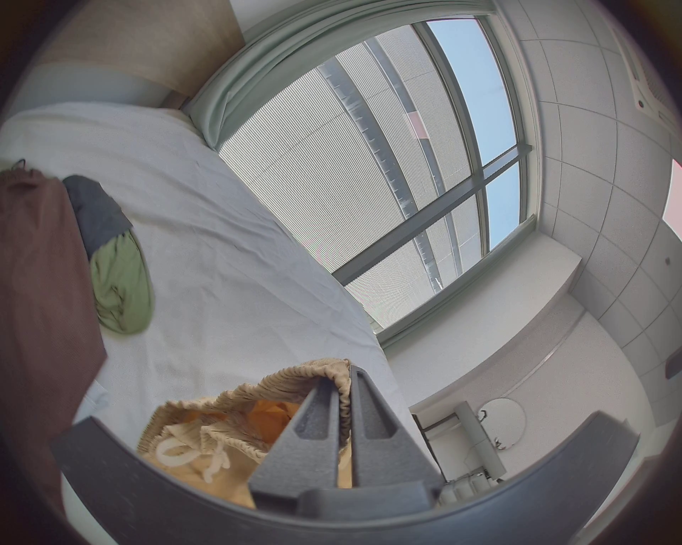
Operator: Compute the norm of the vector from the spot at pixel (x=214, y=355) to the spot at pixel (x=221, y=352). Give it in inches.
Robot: 0.6 in.
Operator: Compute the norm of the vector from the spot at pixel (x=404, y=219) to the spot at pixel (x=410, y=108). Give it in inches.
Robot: 34.6 in.
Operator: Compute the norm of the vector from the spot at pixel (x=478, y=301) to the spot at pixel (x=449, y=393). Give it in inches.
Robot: 47.8 in.
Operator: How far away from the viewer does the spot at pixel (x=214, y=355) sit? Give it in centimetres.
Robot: 26.2 cm.
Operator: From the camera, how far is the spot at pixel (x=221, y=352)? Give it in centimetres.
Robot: 27.7 cm.
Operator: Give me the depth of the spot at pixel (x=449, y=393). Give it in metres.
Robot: 1.837 m.
